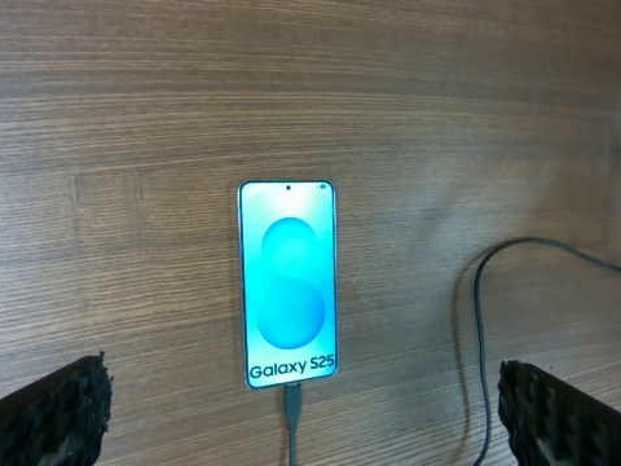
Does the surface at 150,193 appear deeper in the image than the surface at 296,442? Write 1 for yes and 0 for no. 0
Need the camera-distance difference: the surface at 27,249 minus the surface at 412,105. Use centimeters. -8.9 centimeters.
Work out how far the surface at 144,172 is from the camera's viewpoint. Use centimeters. 26.9 centimeters.
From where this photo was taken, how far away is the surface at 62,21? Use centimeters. 24.9 centimeters.
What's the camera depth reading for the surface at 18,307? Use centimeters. 24.8 centimeters.
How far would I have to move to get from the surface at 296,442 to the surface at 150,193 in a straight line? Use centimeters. 21.1 centimeters.
